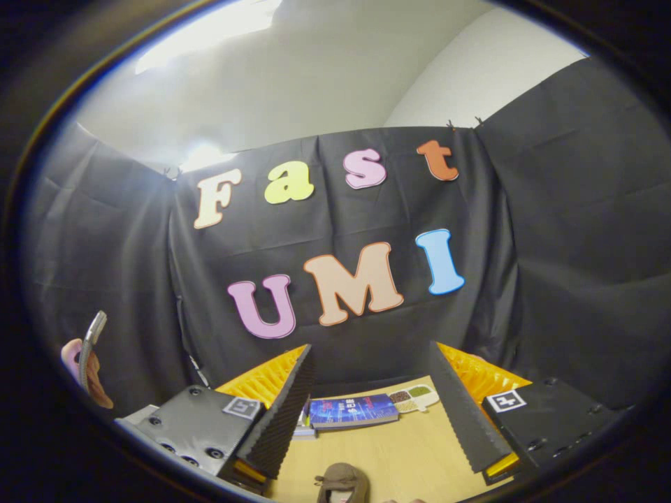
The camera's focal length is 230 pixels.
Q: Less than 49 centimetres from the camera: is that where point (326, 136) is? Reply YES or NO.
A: NO.
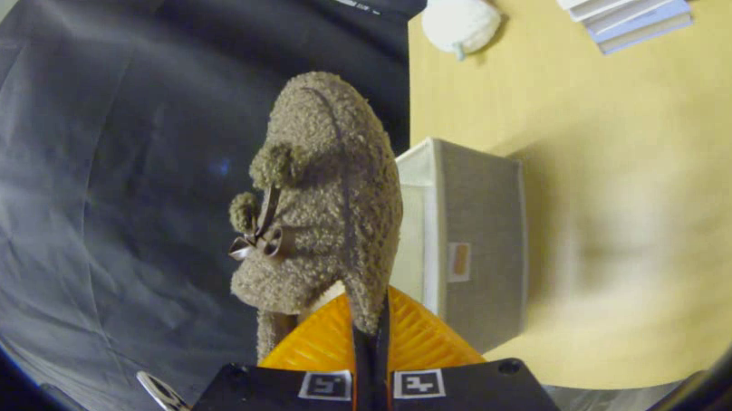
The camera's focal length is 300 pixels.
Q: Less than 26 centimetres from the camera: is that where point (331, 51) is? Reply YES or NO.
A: NO.
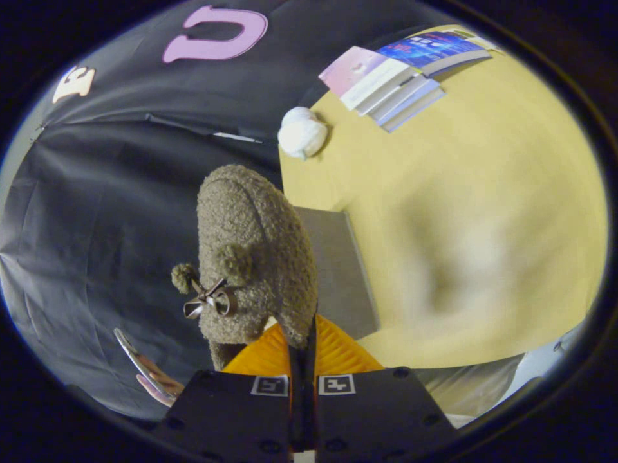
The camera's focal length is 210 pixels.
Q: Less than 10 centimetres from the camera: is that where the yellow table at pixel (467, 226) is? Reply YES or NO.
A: NO.
